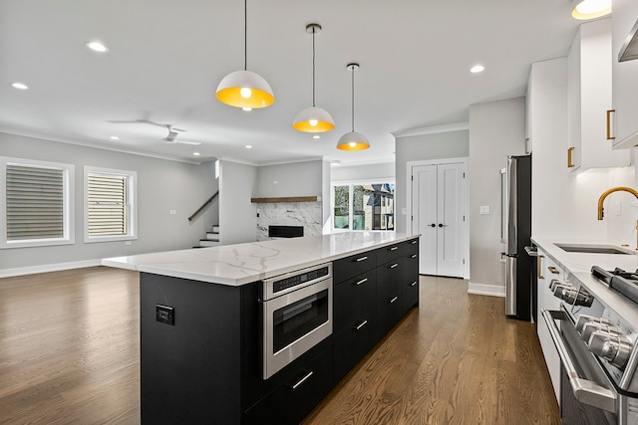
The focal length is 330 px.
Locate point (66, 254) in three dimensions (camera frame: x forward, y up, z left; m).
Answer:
(6.40, -0.82, 4.93)

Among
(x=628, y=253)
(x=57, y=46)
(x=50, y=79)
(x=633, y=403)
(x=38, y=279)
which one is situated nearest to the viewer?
(x=633, y=403)

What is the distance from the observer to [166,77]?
3541mm

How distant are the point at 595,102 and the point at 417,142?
10.6ft

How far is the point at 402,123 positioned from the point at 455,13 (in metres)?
2.98

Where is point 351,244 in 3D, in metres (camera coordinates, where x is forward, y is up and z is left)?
(2.61, -0.25, -0.26)

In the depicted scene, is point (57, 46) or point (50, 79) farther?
point (50, 79)

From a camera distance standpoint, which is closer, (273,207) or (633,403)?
(633,403)

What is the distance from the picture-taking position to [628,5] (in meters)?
1.35

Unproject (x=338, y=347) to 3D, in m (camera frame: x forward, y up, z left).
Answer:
(2.04, -0.84, -0.12)

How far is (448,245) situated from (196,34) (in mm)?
4720

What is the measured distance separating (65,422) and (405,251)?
2.87 m

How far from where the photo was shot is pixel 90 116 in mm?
4941

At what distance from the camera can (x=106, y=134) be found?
6.09 meters

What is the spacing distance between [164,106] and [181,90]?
2.58 feet

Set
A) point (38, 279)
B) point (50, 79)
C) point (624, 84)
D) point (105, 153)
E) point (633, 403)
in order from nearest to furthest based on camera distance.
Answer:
point (633, 403) → point (624, 84) → point (50, 79) → point (38, 279) → point (105, 153)

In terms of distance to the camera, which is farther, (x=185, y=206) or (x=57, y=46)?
(x=185, y=206)

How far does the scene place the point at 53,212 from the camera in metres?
6.27

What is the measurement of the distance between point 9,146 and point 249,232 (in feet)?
17.4

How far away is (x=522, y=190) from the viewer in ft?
11.0

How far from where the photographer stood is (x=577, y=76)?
2758mm

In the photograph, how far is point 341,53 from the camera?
3014 mm

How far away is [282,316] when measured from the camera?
4.99 ft
